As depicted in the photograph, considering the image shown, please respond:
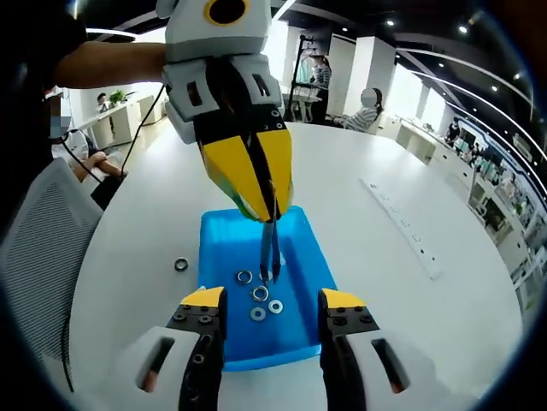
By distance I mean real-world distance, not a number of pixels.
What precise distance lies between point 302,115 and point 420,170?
186.7 centimetres

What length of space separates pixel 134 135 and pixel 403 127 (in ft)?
15.418

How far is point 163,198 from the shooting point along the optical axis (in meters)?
0.286

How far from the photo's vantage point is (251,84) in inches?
3.99

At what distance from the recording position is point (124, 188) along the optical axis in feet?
0.963

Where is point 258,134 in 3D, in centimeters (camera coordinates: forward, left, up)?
(9.6, 0.9, 4.2)

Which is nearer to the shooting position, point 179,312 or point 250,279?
point 179,312

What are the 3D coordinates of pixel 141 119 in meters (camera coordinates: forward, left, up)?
(2.800, 2.924, 1.977)

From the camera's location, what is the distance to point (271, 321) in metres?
0.162

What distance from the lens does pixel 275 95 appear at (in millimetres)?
105

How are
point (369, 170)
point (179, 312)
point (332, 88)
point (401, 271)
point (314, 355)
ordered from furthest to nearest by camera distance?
point (332, 88)
point (369, 170)
point (401, 271)
point (314, 355)
point (179, 312)

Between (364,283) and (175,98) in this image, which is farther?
(364,283)

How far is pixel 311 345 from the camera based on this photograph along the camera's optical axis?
0.466ft

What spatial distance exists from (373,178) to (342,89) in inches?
168.70

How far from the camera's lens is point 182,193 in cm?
30.1

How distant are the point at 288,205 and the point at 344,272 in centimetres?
17.1

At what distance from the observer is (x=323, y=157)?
47.7 cm
